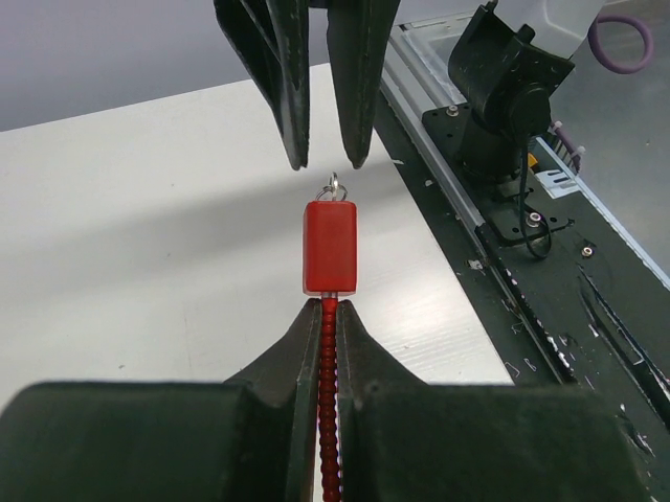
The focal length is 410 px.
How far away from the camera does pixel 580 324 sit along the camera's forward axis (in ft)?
1.086

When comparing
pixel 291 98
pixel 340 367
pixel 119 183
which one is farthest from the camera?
pixel 119 183

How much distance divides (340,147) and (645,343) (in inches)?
13.40

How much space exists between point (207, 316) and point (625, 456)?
1.144ft

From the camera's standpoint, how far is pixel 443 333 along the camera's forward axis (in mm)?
334

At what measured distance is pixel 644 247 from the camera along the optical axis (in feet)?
1.221

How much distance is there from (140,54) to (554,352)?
598 millimetres

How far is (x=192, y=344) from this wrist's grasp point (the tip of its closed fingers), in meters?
0.228

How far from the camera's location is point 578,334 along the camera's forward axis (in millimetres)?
327

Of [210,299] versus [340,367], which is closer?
[340,367]

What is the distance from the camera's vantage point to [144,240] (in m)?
0.400

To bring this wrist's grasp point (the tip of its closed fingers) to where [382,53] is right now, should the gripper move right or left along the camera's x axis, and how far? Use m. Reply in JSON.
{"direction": "right", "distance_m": 0.019}

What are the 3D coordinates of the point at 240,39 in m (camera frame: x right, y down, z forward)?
(-0.038, -0.084, 0.157)

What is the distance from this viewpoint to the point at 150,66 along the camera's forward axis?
552 millimetres

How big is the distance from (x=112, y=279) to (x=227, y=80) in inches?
14.18

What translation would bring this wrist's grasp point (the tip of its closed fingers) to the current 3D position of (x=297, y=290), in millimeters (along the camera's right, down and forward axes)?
(-31, 11, 212)

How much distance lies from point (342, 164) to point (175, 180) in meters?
0.185

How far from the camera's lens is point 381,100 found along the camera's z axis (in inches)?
21.08

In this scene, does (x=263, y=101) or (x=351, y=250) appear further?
(x=263, y=101)

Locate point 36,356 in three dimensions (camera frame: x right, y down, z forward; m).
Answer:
(-0.252, 0.083, 0.336)

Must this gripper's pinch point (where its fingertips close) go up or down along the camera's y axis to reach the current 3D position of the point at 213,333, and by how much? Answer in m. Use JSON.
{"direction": "down", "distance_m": 0.046}

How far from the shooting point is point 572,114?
1.578ft

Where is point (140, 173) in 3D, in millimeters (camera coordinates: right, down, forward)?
(-221, -94, 454)

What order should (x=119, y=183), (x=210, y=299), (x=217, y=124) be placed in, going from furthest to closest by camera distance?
1. (x=217, y=124)
2. (x=119, y=183)
3. (x=210, y=299)

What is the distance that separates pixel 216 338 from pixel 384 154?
266 mm

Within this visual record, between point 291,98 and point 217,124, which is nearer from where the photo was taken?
point 291,98

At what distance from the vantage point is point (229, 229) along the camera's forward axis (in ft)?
1.324
